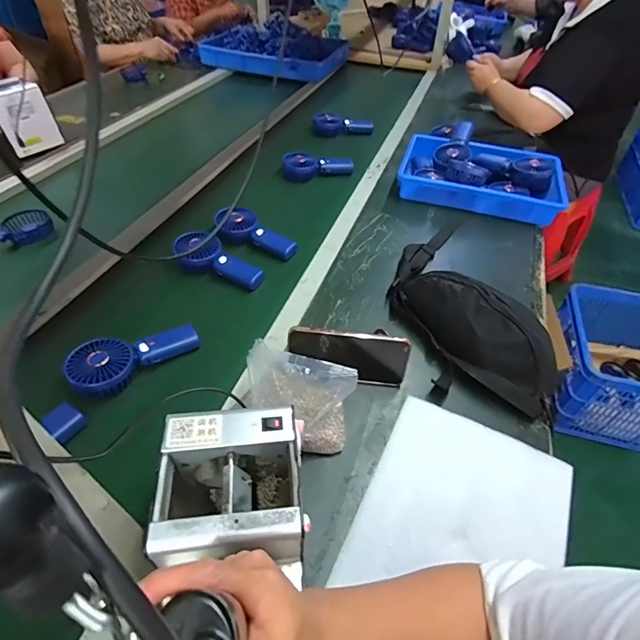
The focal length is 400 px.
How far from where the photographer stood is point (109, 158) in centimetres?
146.8

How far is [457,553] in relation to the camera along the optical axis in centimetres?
44.1

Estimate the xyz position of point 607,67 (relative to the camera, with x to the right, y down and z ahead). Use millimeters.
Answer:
(817, -717, 1140)

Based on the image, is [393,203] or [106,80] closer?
[393,203]

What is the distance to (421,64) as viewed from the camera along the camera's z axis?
5.192 ft

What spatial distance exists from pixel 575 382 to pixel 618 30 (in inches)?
38.16

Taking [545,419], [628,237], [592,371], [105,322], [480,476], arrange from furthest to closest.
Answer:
1. [628,237]
2. [592,371]
3. [105,322]
4. [545,419]
5. [480,476]

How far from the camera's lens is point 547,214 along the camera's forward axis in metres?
0.854

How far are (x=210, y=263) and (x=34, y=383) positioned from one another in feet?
1.092

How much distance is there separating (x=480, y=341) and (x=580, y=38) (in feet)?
3.642

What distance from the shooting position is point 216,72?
1.523 meters

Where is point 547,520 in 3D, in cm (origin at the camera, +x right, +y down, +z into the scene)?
(26.6, 23.3, 46.7)

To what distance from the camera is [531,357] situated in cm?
55.4

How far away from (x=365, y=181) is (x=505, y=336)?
1.929 ft

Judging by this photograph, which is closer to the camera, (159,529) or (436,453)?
(159,529)

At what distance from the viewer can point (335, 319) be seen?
2.217 feet

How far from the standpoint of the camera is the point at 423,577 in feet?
1.138

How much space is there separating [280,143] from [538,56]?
2.869 ft

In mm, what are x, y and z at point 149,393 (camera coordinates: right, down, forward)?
(-254, 110, 596)

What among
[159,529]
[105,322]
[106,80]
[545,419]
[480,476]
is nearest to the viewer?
[159,529]

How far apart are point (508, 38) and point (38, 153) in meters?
1.928

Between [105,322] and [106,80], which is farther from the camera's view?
[106,80]

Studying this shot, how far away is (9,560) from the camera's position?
0.069 metres
